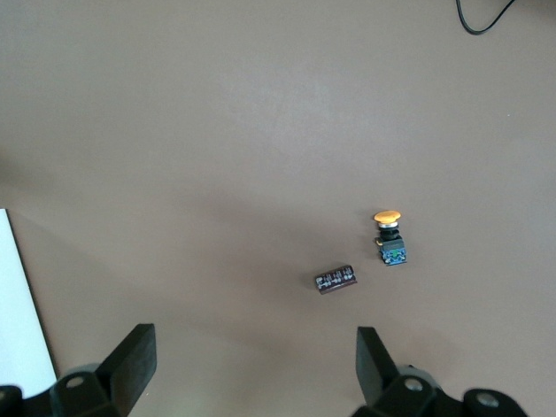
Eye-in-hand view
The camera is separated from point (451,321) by 56 centimeters.
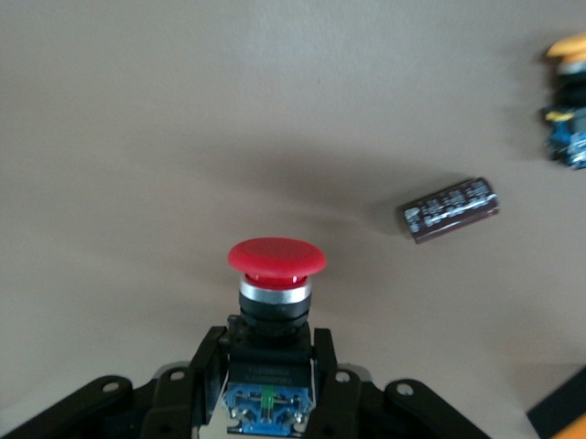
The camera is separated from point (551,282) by 29 centimeters.
